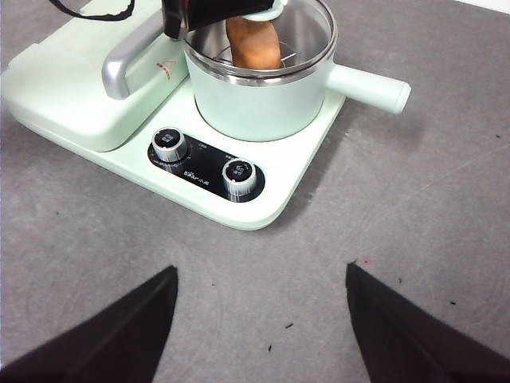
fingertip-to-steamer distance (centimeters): 24.3
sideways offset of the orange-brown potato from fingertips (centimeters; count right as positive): -0.9
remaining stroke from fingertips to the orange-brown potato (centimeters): 27.5
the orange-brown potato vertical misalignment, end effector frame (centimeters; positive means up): 7.9
